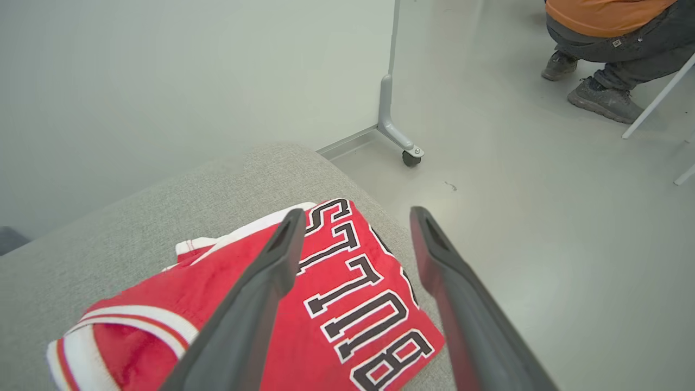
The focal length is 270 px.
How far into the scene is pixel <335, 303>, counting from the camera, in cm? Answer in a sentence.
In this image, the depth of pixel <335, 303> is roughly 18.8 cm.

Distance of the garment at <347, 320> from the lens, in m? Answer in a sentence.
The range from the camera to the garment at <347, 320> is 0.183 m.

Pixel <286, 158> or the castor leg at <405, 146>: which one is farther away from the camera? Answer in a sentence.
Comparing the castor leg at <405, 146> and pixel <286, 158>, the more distant object is the castor leg at <405, 146>.

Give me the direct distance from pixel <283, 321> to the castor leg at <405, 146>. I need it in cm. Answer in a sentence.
Pixel <283, 321> and the castor leg at <405, 146> sit about 79.6 cm from each other.

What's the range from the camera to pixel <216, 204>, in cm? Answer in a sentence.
The distance from the camera to pixel <216, 204> is 30.7 cm.

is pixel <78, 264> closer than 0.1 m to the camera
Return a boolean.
False

